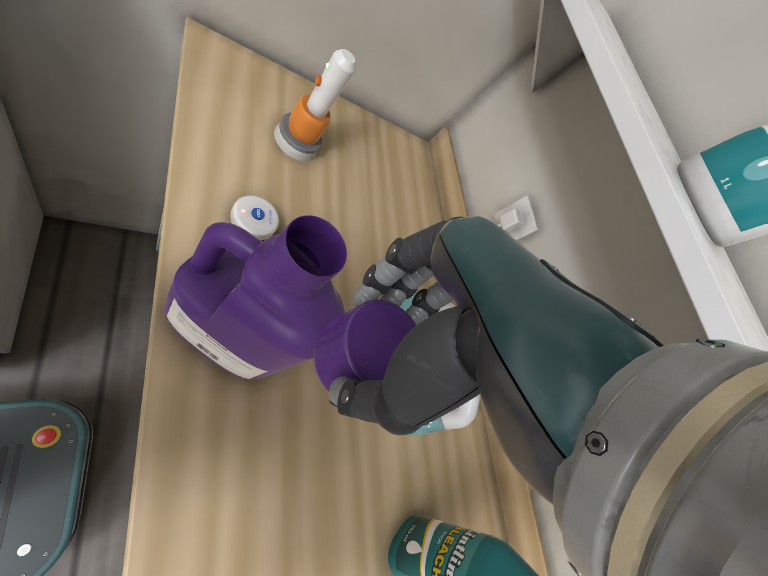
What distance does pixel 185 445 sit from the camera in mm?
385

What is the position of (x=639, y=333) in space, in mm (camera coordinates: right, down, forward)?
(59, 11, 75)

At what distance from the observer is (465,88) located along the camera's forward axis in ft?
2.63

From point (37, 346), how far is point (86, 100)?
0.74 m

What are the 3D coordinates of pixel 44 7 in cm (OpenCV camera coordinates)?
(-58.0, -47.9, 55.6)

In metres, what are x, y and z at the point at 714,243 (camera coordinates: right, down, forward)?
(0.371, -0.050, 0.364)

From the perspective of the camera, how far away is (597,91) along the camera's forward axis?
60.4cm

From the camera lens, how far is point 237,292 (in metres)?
0.27

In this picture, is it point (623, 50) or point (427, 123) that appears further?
point (427, 123)

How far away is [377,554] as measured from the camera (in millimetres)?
478

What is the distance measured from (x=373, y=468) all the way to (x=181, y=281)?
1.300 feet

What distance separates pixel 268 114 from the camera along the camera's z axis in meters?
0.62

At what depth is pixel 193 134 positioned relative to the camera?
517 mm

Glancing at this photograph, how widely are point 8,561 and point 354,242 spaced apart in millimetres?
976

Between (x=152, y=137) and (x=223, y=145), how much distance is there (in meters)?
0.46

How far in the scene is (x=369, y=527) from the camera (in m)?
0.48

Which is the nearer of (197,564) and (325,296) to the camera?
(325,296)

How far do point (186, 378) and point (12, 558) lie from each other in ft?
2.45

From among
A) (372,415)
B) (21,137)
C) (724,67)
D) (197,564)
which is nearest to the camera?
(372,415)

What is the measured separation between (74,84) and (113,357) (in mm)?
793

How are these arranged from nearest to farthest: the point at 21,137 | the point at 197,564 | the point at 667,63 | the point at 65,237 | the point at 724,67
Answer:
the point at 197,564, the point at 724,67, the point at 667,63, the point at 21,137, the point at 65,237

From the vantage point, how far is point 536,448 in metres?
0.07

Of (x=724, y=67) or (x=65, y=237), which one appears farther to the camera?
(x=65, y=237)
